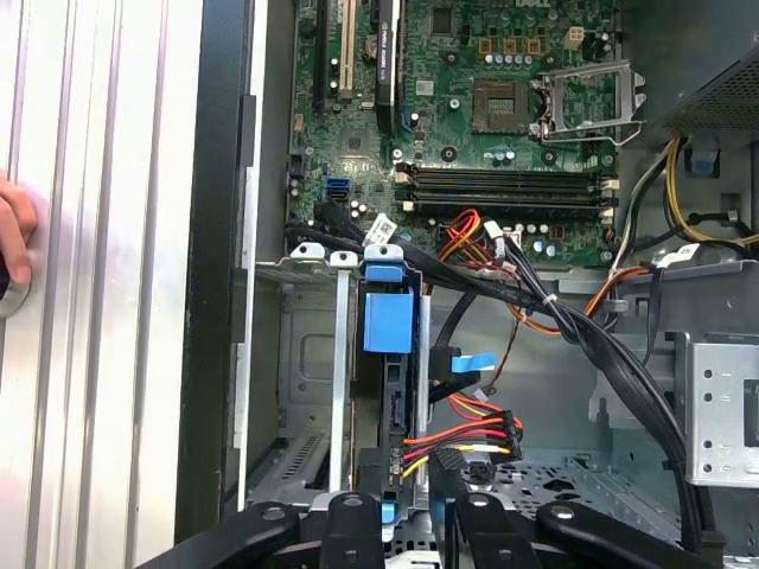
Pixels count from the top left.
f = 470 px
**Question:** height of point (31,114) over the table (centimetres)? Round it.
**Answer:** 0 cm.

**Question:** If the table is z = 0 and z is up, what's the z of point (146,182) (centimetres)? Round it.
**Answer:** 0 cm.

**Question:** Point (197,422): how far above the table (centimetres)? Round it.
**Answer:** 17 cm.

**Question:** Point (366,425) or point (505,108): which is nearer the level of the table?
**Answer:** Point (505,108).

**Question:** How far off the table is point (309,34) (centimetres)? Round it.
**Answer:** 2 cm.

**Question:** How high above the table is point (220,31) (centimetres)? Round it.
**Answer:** 17 cm.

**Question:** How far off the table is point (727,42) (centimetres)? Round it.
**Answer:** 12 cm.

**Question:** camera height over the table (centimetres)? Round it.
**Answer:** 37 cm.

